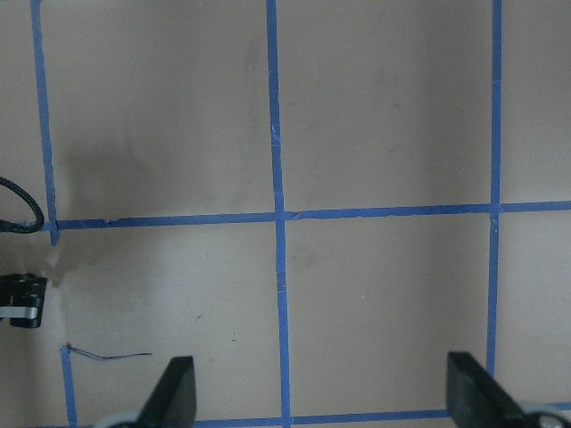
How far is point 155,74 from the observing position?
17.07 inches

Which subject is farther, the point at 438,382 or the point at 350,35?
the point at 438,382

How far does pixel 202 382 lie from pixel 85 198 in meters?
0.244

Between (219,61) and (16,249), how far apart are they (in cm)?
30.1

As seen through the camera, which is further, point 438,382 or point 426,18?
point 438,382

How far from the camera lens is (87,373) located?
472mm

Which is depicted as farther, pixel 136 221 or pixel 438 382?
pixel 438 382

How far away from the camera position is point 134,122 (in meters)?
0.439

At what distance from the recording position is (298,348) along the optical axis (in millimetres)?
473

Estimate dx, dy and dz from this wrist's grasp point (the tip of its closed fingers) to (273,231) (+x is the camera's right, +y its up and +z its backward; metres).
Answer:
(-0.027, 0.038, -0.296)

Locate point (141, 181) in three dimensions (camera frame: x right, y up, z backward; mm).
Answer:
(-157, 35, -447)

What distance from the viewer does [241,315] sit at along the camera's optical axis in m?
0.467

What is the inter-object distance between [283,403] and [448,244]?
26.2 cm

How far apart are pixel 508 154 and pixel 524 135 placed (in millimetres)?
26

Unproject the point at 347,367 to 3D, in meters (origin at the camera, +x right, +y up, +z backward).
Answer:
(0.069, -0.177, -0.477)

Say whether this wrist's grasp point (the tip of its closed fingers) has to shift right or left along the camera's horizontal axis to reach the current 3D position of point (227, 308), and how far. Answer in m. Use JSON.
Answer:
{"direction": "left", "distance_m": 0.079}

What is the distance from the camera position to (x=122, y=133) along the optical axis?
440 mm

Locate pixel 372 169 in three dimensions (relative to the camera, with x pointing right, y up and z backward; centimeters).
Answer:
(9.2, 4.8, -45.1)

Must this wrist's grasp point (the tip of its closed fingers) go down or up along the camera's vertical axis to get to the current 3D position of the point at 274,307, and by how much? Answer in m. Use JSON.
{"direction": "down", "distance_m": 0.047}

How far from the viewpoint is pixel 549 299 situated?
18.62 inches

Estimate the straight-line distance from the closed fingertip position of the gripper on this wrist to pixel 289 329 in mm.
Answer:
319

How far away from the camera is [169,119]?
1.442ft

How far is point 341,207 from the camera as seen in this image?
1.493 feet

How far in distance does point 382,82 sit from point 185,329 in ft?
1.137

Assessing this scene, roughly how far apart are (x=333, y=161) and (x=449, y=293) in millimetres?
200
